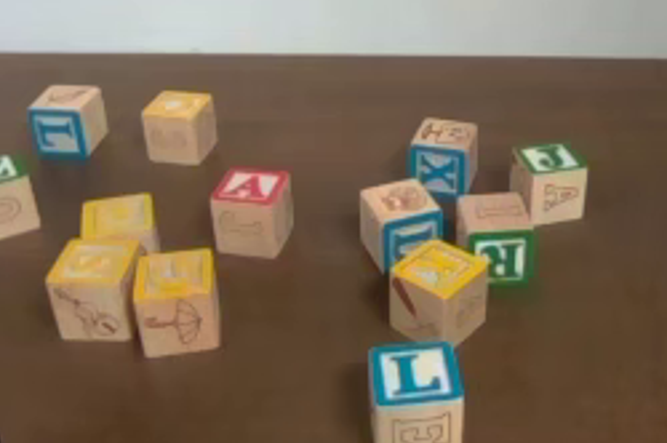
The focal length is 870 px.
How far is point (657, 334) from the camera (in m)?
0.370
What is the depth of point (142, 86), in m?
0.580
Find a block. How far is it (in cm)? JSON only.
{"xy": [417, 372], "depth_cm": 30.4}
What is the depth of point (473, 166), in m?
0.466
